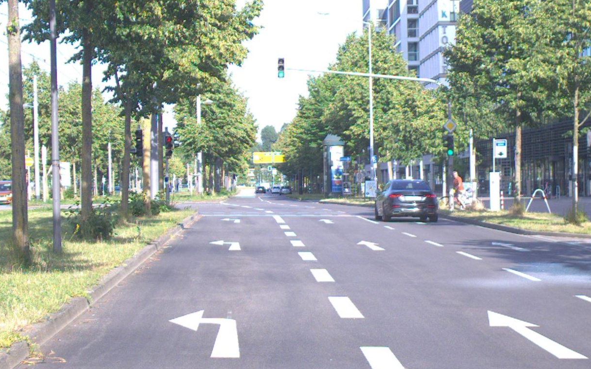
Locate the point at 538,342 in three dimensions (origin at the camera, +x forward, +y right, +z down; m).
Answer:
(15.52, 2.25, 1.45)

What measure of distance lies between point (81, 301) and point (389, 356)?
4664mm

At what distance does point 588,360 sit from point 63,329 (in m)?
4.79

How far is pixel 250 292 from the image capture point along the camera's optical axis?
843 inches

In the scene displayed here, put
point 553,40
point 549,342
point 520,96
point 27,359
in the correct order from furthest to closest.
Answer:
1. point 520,96
2. point 553,40
3. point 549,342
4. point 27,359

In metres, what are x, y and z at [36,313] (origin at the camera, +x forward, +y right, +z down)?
(15.80, -2.46, 1.22)

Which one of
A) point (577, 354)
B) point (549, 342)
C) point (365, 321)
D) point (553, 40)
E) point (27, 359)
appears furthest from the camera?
point (553, 40)

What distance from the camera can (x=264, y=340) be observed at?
1550cm

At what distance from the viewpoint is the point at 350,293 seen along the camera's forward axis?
21.4m

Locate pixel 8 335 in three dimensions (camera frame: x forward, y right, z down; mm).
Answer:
(13514, -2335, 1224)

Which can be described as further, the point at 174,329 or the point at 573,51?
the point at 573,51

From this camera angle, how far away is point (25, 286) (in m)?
19.7

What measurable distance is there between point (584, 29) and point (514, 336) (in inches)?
1143

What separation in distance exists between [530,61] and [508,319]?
2692 cm

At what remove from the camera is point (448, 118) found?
72578mm

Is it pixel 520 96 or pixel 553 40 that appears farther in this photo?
pixel 520 96

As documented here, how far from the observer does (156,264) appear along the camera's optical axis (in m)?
27.9

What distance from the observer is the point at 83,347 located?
578 inches

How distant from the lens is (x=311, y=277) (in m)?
24.7

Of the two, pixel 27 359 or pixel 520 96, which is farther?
pixel 520 96

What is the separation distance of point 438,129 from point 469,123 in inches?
261

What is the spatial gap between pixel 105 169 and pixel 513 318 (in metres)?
17.2

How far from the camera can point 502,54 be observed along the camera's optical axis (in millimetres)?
53585
